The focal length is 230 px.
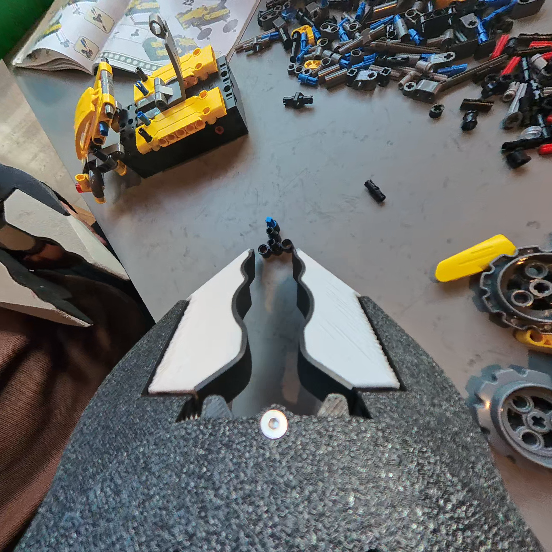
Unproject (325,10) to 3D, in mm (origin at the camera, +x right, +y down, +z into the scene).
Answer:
(41, -218, 191)

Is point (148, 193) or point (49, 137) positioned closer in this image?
point (148, 193)

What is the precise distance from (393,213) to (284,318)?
3.72 inches

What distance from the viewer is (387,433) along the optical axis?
51mm

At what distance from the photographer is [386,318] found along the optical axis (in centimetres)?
8.6

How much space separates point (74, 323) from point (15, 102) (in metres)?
2.88

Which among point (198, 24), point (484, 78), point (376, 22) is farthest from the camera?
point (198, 24)

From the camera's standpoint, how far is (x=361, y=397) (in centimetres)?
6.1

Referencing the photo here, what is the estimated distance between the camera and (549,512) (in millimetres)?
97

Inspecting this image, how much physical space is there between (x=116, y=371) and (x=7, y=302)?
0.564 ft

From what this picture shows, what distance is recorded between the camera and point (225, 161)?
0.19 m

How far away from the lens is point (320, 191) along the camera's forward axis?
6.34 inches

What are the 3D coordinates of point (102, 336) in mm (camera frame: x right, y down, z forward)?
(-164, 58, 221)

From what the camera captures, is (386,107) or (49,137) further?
(49,137)

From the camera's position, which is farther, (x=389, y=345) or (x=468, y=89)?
(x=468, y=89)

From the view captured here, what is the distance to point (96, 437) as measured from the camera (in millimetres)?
53

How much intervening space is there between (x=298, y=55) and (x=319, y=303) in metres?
0.21

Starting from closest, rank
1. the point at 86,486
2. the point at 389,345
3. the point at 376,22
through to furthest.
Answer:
the point at 86,486, the point at 389,345, the point at 376,22

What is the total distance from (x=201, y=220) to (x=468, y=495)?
0.19 m

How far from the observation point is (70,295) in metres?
0.21

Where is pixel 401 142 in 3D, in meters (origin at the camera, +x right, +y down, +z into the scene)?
(0.083, -0.088, 0.153)

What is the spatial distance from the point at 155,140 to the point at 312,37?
0.496ft

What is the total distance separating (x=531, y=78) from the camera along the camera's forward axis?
13.5cm
